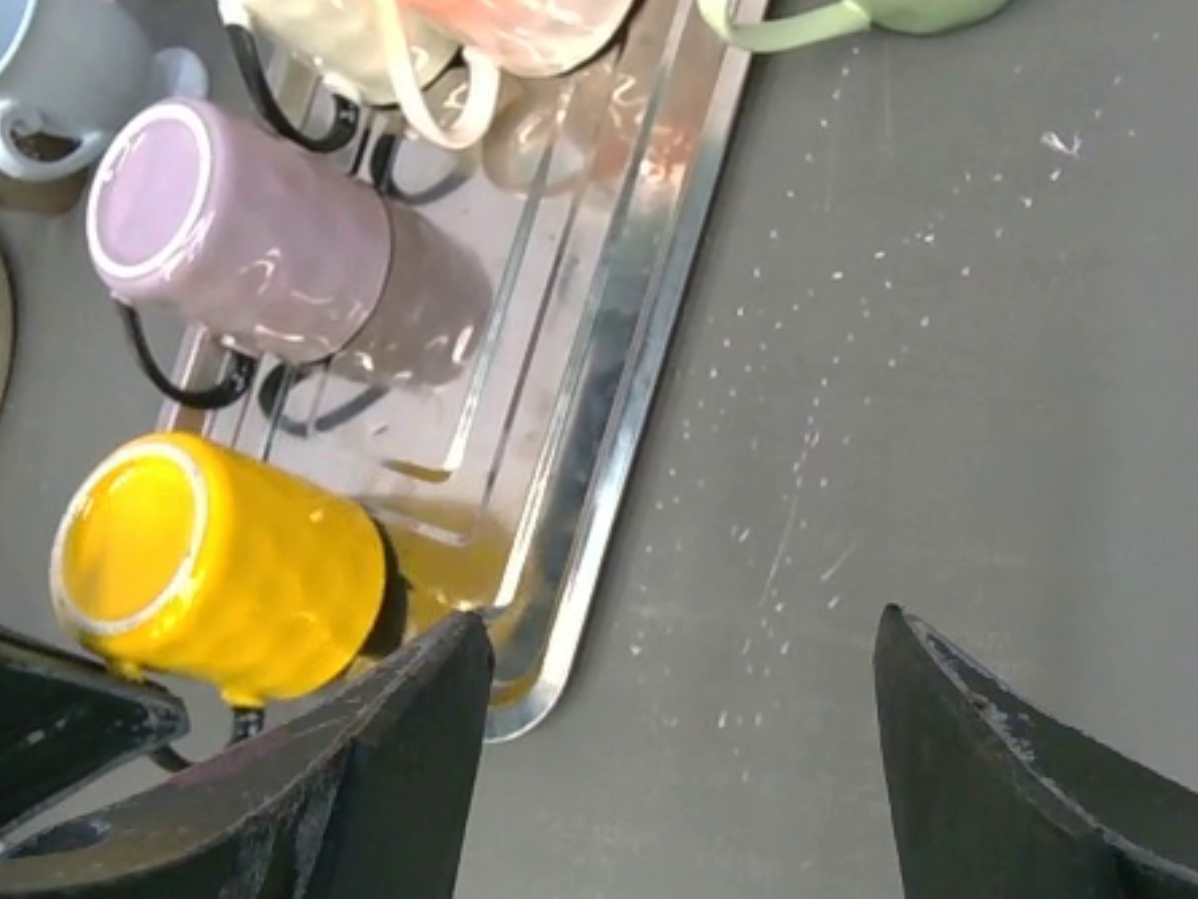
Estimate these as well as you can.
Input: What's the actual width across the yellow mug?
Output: 3.1 inches
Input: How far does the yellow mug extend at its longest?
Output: Estimated 4.5 inches.
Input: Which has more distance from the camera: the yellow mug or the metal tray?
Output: the metal tray
